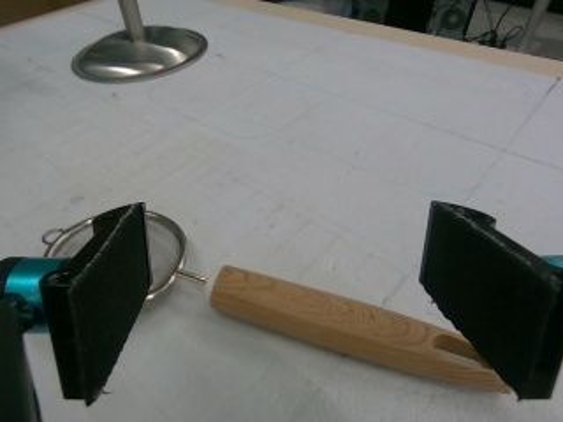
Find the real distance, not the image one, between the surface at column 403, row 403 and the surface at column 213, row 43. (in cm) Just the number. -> 39.7
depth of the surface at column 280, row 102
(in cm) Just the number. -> 31.8
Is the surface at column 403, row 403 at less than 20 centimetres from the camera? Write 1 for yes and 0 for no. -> 1
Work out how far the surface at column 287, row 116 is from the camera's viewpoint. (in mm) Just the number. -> 300
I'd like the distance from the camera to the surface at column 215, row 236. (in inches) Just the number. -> 8.3
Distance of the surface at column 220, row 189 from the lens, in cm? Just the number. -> 24.1
